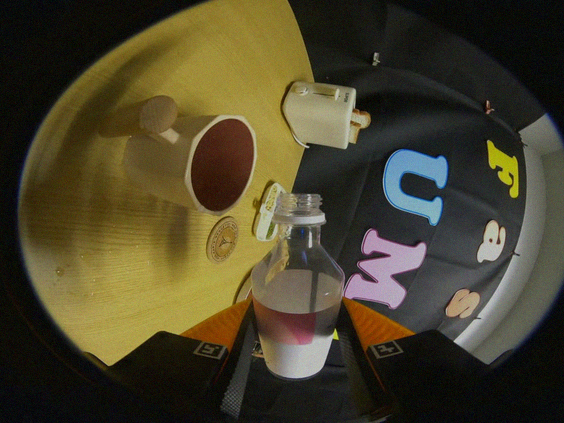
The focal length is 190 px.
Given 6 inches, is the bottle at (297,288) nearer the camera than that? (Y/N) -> Y
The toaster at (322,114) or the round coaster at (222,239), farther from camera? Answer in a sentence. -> Of the two, the toaster at (322,114) and the round coaster at (222,239), the farther is the toaster.
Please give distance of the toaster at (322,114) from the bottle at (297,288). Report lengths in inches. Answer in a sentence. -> A string stretched from the toaster at (322,114) to the bottle at (297,288) would measure 15.4 inches.
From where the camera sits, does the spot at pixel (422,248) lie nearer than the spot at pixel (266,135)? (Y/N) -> N
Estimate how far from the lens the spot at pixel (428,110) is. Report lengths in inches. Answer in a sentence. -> In this image, the depth of the spot at pixel (428,110) is roughly 22.4 inches.
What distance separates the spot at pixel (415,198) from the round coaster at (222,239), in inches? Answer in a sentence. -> distance from the spot at pixel (415,198) to the round coaster at (222,239) is roughly 26.8 inches
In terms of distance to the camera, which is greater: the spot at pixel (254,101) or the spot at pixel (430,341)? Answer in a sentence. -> Given the spot at pixel (254,101) and the spot at pixel (430,341), the farther one from the lens is the spot at pixel (254,101).
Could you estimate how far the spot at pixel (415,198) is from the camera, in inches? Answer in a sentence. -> Relative to the camera, the spot at pixel (415,198) sits at a depth of 23.7 inches.
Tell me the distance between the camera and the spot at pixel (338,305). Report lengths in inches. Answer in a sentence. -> The spot at pixel (338,305) is at a depth of 4.0 inches.
